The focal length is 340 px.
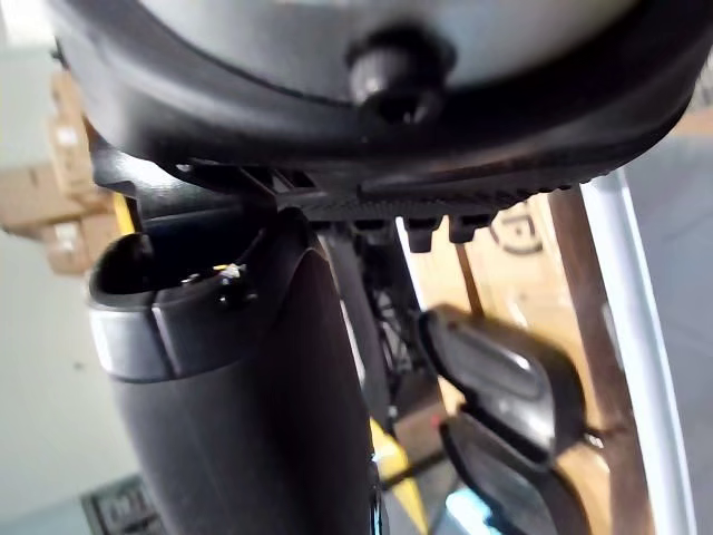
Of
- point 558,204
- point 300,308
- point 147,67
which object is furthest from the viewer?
point 558,204

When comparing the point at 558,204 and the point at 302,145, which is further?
the point at 558,204

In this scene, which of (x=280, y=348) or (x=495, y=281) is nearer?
(x=280, y=348)

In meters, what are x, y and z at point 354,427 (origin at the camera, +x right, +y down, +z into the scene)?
(-0.002, 0.036, 0.079)

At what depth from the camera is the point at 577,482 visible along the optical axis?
41.5cm

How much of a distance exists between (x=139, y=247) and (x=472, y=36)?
70 millimetres

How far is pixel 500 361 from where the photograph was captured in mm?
411

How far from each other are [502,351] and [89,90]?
426mm

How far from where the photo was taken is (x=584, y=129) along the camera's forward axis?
0.06 meters

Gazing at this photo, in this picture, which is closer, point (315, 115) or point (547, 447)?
point (315, 115)

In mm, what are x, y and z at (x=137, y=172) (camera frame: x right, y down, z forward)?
(-43, -19, 64)

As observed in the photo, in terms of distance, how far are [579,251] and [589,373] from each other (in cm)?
13.7

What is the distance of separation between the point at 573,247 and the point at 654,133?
0.30 m

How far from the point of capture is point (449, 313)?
50.6cm

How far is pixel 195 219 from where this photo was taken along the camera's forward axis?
2.60 inches

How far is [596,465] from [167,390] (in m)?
0.49

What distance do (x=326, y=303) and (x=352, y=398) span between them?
0.92 inches

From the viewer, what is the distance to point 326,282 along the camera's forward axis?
78 mm

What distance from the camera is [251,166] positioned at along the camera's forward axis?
62 mm

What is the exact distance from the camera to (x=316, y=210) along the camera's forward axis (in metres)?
0.08

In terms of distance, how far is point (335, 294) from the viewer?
0.08 m

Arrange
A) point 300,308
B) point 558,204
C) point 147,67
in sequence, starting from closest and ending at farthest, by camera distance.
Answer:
point 147,67, point 300,308, point 558,204

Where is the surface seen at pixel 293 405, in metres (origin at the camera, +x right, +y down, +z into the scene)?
(-0.013, 0.024, 0.062)
